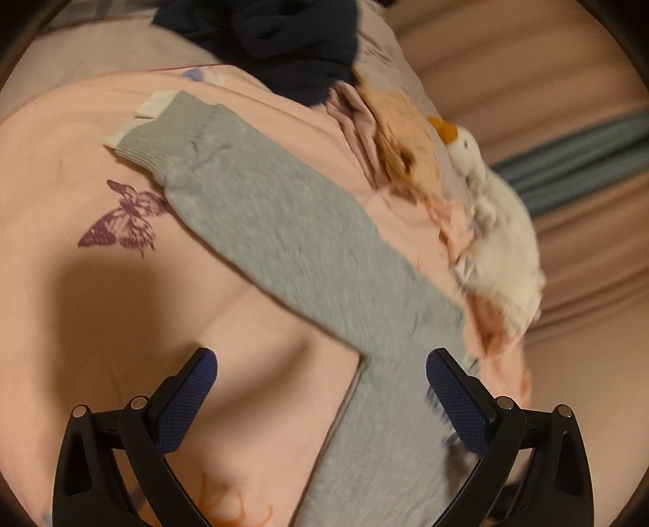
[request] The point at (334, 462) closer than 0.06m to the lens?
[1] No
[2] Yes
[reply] 1
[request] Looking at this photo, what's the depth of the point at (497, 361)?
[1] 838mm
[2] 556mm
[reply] 2
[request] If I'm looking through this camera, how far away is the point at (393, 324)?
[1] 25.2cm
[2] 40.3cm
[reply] 1
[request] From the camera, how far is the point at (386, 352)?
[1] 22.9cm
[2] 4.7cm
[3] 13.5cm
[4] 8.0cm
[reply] 1
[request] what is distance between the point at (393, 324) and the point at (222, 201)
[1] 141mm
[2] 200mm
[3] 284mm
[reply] 2
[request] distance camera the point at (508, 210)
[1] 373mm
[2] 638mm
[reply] 2
